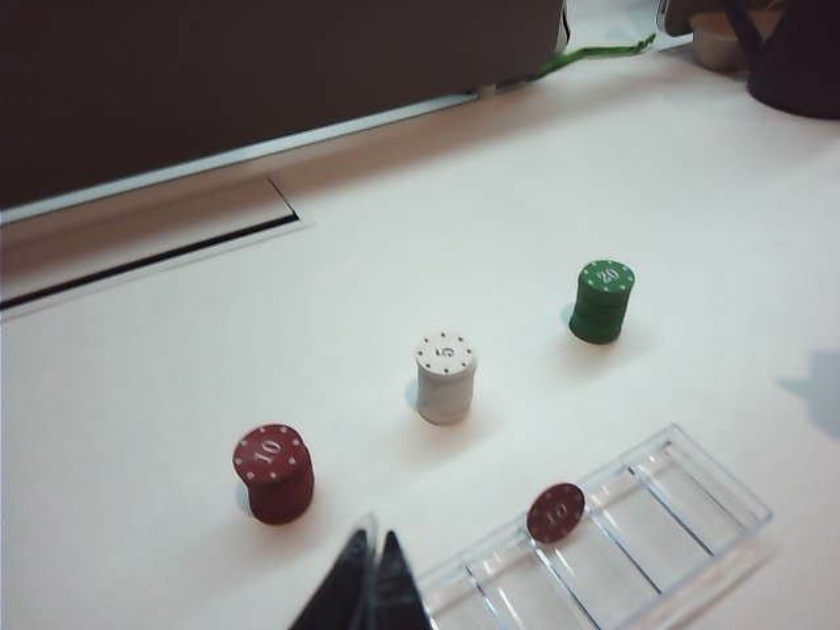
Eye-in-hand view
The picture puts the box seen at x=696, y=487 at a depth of 377 millimeters.
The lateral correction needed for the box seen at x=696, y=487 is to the right.
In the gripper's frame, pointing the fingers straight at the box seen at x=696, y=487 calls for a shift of 174 millimeters to the right and 197 millimeters down.
